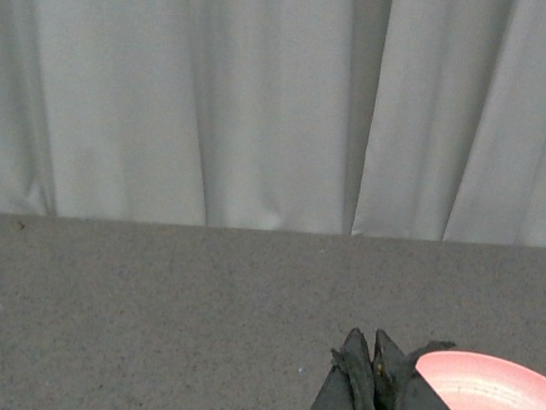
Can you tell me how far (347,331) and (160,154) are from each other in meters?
0.33

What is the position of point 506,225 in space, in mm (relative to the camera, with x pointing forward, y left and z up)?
(657, -319, -27)

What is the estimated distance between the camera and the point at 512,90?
0.56 meters

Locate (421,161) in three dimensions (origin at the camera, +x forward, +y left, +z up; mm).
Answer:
(624, -188, 55)

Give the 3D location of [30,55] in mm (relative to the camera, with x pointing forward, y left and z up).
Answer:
(627, 284, 175)

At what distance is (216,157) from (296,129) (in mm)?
113

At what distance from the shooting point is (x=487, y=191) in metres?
0.63

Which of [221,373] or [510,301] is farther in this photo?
[510,301]

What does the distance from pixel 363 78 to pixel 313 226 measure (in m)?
0.21

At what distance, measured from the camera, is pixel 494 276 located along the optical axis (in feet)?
2.01

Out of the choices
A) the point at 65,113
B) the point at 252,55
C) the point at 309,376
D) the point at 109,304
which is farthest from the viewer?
the point at 65,113

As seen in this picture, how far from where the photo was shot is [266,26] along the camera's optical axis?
1.885ft

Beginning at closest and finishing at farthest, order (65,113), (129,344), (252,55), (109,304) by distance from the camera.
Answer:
1. (129,344)
2. (109,304)
3. (252,55)
4. (65,113)

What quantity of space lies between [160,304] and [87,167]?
23.6 cm

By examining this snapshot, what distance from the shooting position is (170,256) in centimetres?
63.2

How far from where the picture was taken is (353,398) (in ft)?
0.24

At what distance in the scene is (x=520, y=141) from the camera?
590mm

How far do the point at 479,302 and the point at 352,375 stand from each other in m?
0.54

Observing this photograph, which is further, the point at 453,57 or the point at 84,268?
the point at 84,268

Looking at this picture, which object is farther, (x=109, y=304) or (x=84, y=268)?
(x=84, y=268)

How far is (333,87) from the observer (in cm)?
59.2

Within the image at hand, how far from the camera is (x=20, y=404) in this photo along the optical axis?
431 mm

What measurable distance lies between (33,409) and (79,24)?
40.8 centimetres
